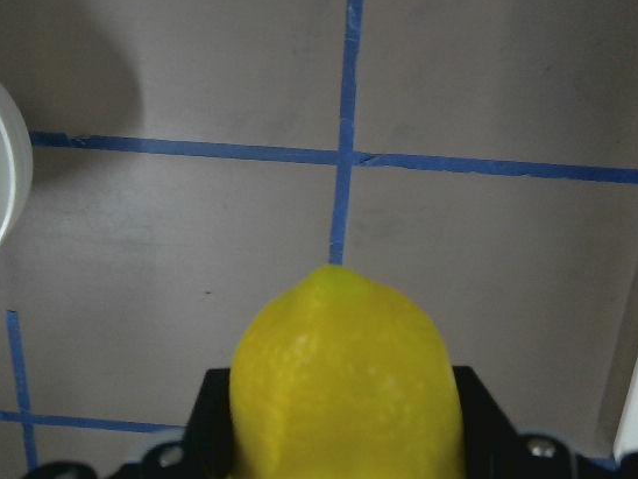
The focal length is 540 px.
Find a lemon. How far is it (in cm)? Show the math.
Location: (344, 386)
Opposite edges: (231, 372), (452, 372)
Size in the image = 452 - 231 = 221 px
Physical size ~ 5.6 cm
Distance = focal length * physical size / size in the image = 540 * 5.6 / 221 = 13.7 cm
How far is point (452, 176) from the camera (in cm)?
36.3
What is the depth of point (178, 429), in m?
0.443
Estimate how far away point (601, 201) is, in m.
0.363
